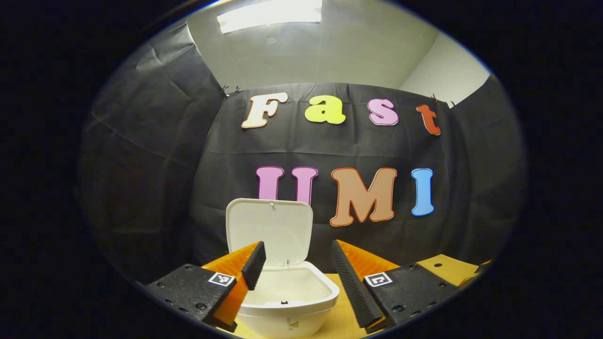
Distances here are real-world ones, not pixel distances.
Prompt: How much distance lies between the point at column 195, row 217 and the point at column 182, row 200, point to point?
Response: 6.1 inches.

Prompt: How much distance lies between the point at column 300, row 232 and the point at column 407, row 250, point to point?
Response: 27.3 inches.

Prompt: How much distance lies between the point at column 409, row 86 and the point at column 296, row 192, point to point?
Response: 80.5 inches.

